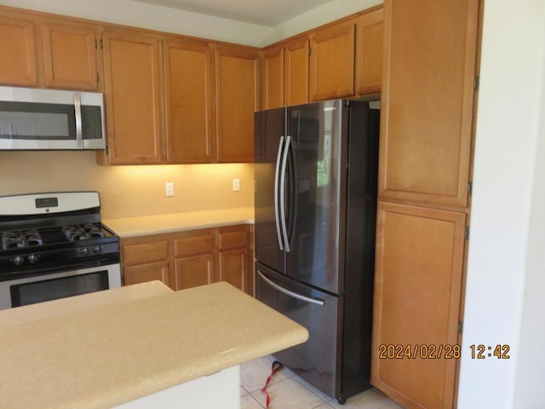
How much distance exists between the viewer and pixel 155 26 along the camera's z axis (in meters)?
3.13

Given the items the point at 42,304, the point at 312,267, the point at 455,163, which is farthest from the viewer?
the point at 312,267

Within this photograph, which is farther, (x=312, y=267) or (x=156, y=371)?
(x=312, y=267)

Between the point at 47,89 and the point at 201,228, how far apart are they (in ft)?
4.41

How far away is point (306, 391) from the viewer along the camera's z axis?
2408 millimetres

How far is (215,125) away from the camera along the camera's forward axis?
3203 mm

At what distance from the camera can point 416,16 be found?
1.88 meters

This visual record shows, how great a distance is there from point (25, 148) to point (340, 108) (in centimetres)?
191

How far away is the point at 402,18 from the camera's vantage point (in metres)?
1.95

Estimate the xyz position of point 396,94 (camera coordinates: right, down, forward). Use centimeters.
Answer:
(62, -55, 200)

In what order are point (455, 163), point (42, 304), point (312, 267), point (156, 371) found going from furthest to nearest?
point (312, 267) > point (455, 163) > point (42, 304) > point (156, 371)

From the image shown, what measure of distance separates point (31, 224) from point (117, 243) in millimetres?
719

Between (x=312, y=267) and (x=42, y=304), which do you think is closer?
(x=42, y=304)

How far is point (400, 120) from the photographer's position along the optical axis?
1987 millimetres

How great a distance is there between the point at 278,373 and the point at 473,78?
6.67 feet

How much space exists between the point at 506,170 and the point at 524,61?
1.33 ft

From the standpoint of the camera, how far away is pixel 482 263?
169 centimetres

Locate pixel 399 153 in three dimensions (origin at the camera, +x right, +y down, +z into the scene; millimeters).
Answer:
(633, -252, 2002)

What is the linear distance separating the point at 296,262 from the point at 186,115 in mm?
1458

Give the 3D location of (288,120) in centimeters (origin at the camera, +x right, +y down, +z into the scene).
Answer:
(9, -49, 235)

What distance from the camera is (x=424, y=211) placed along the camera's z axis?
1904 mm

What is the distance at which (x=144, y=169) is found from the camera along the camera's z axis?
3219mm

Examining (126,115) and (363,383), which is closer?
(363,383)
